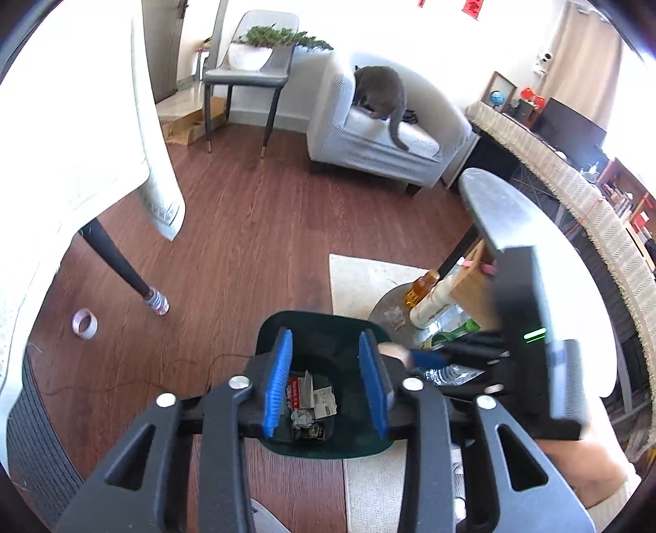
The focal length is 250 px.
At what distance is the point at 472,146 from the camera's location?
51.34 inches

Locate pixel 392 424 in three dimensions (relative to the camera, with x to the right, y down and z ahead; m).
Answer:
(0.020, 0.046, 0.065)

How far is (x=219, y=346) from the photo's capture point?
22.97 inches

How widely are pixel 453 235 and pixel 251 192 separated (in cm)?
101.5

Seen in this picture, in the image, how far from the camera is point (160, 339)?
21.22 inches

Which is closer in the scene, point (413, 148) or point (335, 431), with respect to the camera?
point (335, 431)

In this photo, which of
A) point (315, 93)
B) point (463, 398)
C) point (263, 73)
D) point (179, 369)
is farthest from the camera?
point (315, 93)

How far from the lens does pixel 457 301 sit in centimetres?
39.2

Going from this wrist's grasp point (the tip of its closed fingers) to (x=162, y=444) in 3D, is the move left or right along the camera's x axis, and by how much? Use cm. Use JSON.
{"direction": "left", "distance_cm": 4.5}

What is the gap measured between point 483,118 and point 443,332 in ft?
5.27

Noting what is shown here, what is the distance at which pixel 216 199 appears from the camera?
90.2 cm

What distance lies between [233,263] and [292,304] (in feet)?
0.75

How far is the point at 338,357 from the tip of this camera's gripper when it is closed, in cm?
41.8

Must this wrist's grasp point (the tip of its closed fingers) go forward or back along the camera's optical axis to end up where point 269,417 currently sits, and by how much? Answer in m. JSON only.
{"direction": "back", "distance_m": 0.059}

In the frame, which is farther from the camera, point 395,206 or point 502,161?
point 502,161

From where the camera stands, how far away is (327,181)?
3.845 ft

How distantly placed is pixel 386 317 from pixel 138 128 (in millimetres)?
628

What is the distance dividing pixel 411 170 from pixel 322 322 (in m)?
0.99

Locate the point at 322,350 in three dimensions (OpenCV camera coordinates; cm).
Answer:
(-0.6, 16.1, 49.8)

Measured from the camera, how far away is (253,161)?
3.728 ft

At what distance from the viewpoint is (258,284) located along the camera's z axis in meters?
0.73

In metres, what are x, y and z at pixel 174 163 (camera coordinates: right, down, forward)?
(-0.744, -0.530, 0.993)

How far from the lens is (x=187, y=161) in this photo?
1.03 m

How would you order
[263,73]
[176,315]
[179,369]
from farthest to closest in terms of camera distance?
1. [263,73]
2. [176,315]
3. [179,369]

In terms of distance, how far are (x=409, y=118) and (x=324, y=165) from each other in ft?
1.72

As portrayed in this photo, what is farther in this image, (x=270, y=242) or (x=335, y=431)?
(x=270, y=242)

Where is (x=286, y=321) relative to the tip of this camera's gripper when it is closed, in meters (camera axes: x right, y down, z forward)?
(-0.062, 0.045, 0.264)
